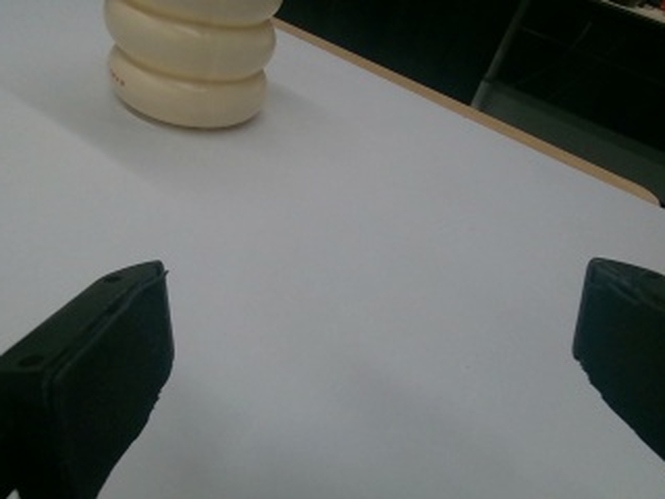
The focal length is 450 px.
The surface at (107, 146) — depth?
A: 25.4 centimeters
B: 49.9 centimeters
A

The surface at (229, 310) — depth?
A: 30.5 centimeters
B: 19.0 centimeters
B

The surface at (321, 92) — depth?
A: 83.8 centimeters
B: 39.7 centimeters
B

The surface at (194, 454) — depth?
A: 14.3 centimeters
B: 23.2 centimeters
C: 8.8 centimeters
A

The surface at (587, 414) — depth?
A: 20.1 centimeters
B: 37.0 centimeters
A

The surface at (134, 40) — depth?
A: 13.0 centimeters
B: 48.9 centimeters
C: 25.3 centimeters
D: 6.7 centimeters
C

